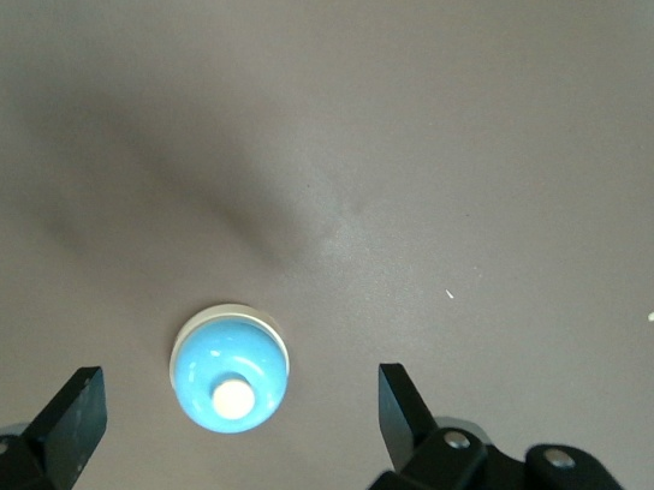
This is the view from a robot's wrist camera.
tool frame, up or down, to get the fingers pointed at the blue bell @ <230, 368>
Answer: down
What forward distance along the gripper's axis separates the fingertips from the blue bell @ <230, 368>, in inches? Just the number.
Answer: 2.2
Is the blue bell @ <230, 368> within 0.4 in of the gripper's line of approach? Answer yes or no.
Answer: no
